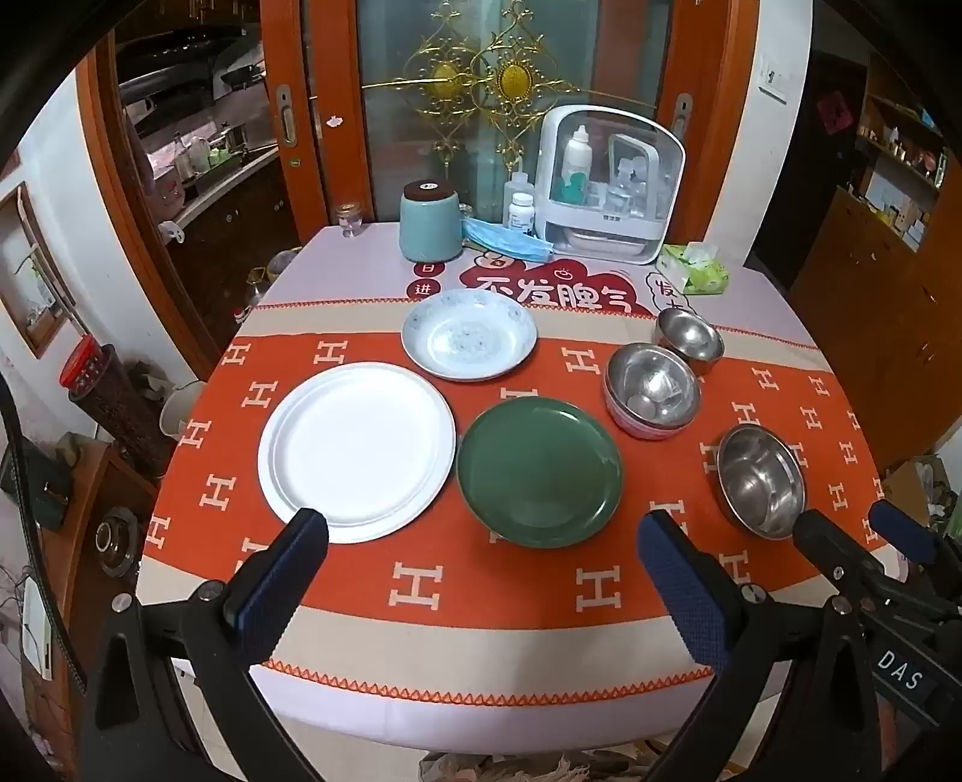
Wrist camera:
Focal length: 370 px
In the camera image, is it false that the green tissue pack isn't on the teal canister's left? no
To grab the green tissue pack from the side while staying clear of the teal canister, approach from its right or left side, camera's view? right
